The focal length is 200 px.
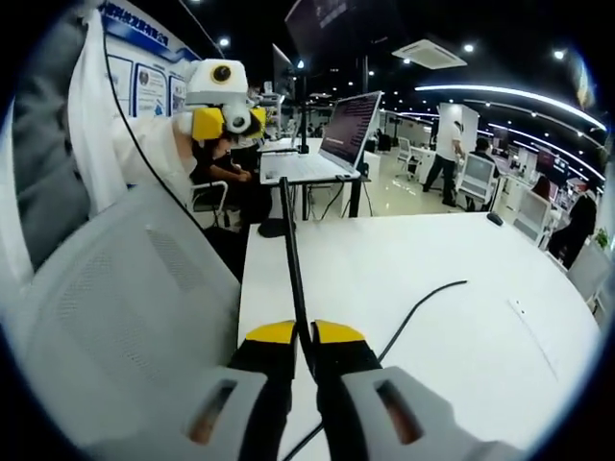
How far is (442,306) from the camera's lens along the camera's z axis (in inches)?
11.97

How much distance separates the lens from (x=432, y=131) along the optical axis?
4.273 m

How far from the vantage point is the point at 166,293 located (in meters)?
0.198

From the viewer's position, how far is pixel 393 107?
14.594 feet

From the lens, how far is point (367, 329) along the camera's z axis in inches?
11.08

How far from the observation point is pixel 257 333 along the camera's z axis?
0.088 m

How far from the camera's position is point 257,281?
372mm

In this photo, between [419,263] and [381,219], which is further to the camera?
[381,219]

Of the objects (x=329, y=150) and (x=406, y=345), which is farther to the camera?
(x=329, y=150)

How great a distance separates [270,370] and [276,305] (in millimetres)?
275

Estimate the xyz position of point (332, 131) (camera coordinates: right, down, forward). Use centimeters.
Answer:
(9.2, -36.7, 67.2)

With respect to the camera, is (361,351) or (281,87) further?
(281,87)

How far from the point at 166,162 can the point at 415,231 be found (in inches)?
24.83

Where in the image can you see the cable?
[291,259]

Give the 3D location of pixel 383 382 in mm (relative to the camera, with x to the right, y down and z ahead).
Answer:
(25, 51, 50)

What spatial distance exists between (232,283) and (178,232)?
0.142 metres

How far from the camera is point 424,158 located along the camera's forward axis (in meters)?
3.490

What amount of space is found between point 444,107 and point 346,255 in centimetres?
644.6
